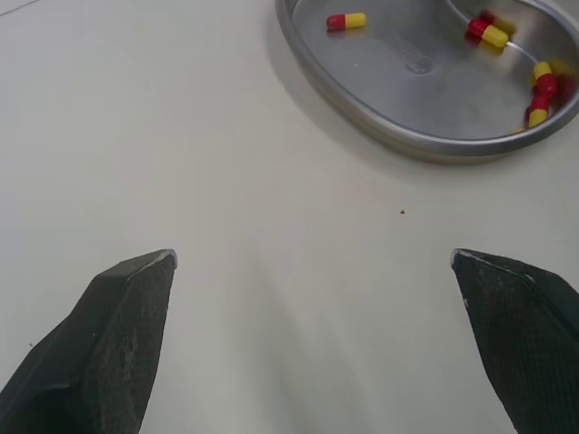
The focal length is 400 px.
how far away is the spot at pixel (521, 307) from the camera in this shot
Around 7.5 cm.

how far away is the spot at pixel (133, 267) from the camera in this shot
Around 7.9 cm.

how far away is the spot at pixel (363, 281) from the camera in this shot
Around 17.5 cm.

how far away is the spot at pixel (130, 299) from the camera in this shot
Around 7.0 cm.

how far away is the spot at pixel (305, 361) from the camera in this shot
Around 16.3 cm.

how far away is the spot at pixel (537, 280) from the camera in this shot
Around 7.4 cm.

